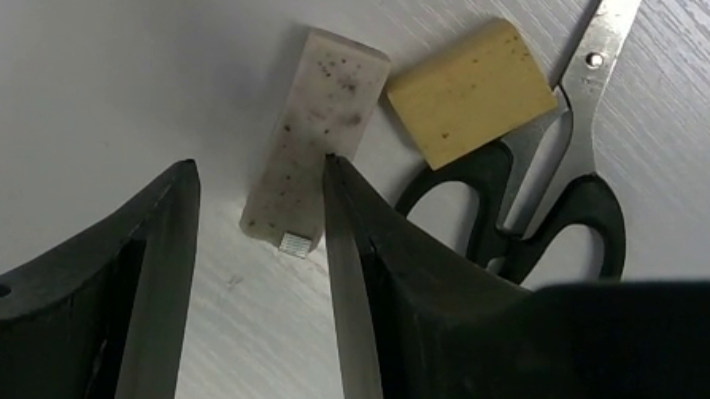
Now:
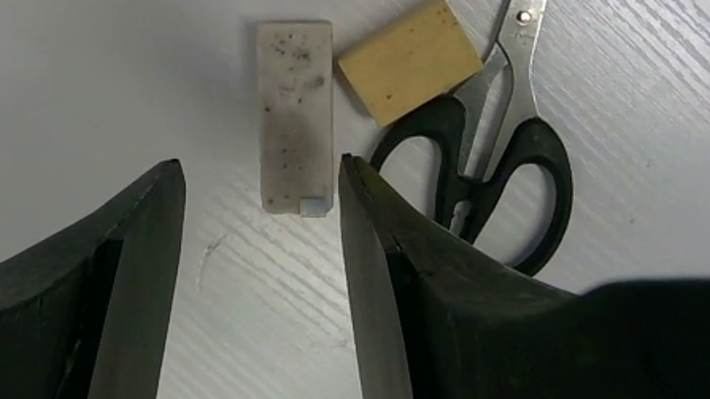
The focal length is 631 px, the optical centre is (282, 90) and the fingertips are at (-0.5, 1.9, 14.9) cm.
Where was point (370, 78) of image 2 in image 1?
[425, 114]
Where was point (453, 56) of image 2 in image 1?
[521, 93]
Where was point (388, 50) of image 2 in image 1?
[447, 82]
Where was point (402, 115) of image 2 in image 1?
[456, 158]
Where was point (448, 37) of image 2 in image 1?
[517, 70]
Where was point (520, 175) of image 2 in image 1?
[566, 237]
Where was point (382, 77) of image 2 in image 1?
[438, 113]
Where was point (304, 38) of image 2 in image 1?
[357, 68]
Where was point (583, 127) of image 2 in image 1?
[667, 177]
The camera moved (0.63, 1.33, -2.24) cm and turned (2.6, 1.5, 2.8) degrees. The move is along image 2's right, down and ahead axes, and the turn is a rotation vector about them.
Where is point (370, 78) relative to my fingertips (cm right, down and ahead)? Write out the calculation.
Match in image 1: (425, 114)
Lens distortion: small
Without the rotation = (425, 114) rotated by (-2.6, -1.5, -2.8) degrees = (410, 136)
Disparity in y = 136 - 78 = 58 px
Pixels from centre = 136 - 90 = 46 px
Depth = (focal length * move down - pixels from centre * move ahead) / disparity = (631 * 1.33 - 46 * (-2.24)) / 58 = (839.23 - (-103.04)) / 58 = 942.27 / 58 = 16.2 cm
Right of the camera = (x - centre x) * depth / focal length = (370 - 282) * 16.2 / 631 = 2.3 cm
Down from the camera = (y - centre y) * depth / focal length = (78 - 90) * 16.2 / 631 = -0.3 cm
From the fingertips = (right, down, depth) - fingertips = (2.3, -0.3, 16.2) - (-0.5, 1.9, 14.9) = (2.8, -2.2, 1.3) cm
Would closing now pinch that exact spot? no
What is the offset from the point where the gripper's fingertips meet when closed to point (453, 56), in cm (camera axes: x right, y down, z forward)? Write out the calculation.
Match in image 1: (521, 93)
Lens distortion: small
Without the rotation = (521, 93) rotated by (-2.6, -1.5, -2.8) degrees = (503, 110)
Disparity in y = 110 - 56 = 54 px
Pixels from centre = 110 - 90 = 20 px
Depth = (focal length * move down - pixels from centre * move ahead) / disparity = (631 * 1.33 - 20 * (-2.24)) / 54 = (839.23 - (-44.8)) / 54 = 884.03 / 54 = 16.4 cm
Right of the camera = (x - centre x) * depth / focal length = (453 - 282) * 16.4 / 631 = 4.4 cm
Down from the camera = (y - centre y) * depth / focal length = (56 - 90) * 16.4 / 631 = -0.9 cm
From the fingertips = (right, down, depth) - fingertips = (4.4, -0.9, 16.4) - (-0.5, 1.9, 14.9) = (4.9, -2.8, 1.5) cm
Would closing now pinch that exact spot? no
